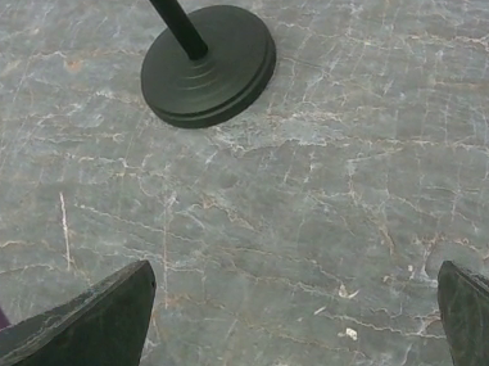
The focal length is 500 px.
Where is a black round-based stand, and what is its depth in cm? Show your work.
Position in the image: (197, 94)
Edge pixels: (151, 107), (266, 27)
Size in pixels = √((266 - 151)² + (107 - 27)²) = 140 px
Physical size ≈ 10.8 cm
Depth = focal length · physical size / size in pixels = 500 · 10.8 / 140 = 38.6 cm
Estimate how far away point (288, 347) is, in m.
0.29
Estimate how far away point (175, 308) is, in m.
0.32
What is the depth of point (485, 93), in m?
0.33
